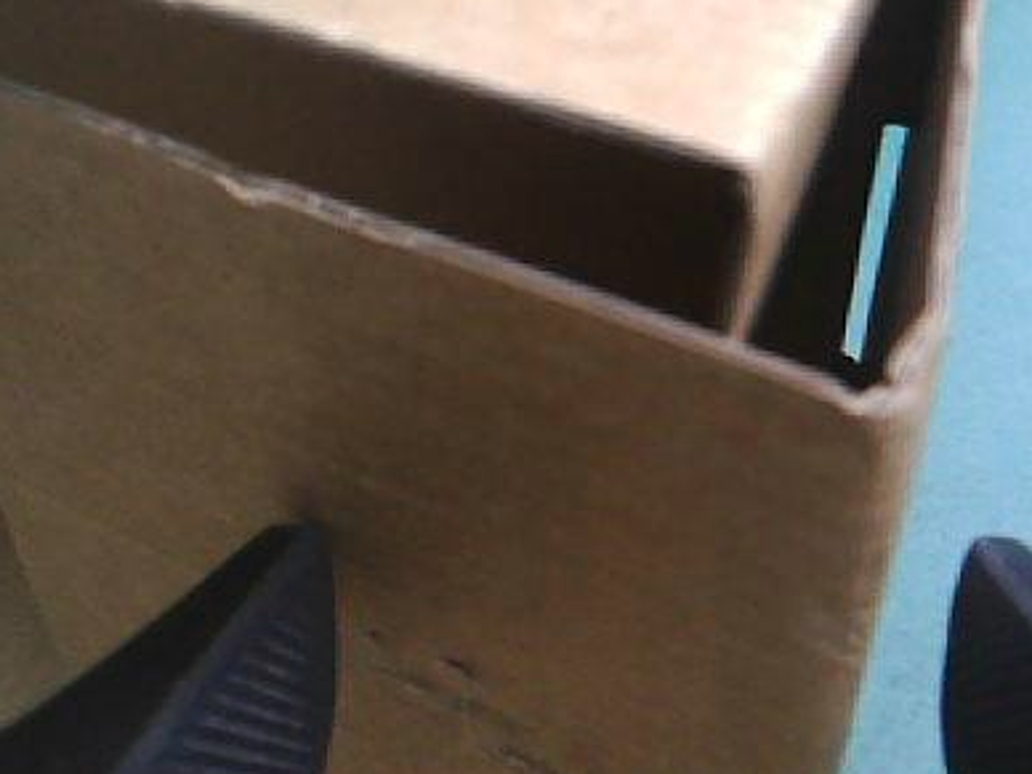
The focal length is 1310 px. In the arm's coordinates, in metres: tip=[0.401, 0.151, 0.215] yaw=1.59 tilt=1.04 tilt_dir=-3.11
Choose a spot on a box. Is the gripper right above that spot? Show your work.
Box: at (349, 113)
Where the gripper would land: (641, 623)
Error right in the image ~ -0.023 m
Error up in the image ~ 0.020 m
Image right, in the arm's axes = (cos(yaw), sin(yaw)) = (cos(1.59), sin(1.59)) = (-0.019, 1.000)
Image up, in the arm's axes = (-sin(yaw), cos(yaw)) = (-1.000, -0.019)
Move = error right * image right + error up * image up = -0.023 * (-0.019, 1.000) + 0.020 * (-1.000, -0.019) = (-0.020, -0.023) m
New position = tip + move = (0.401, 0.151) + (-0.020, -0.023) = (0.381, 0.128) m
Length of the move = sqrt((-0.020)**2 + (-0.023)**2) = 0.030 m
Lined up (within 0.02 m)? 0.030 >= 0.02, so no
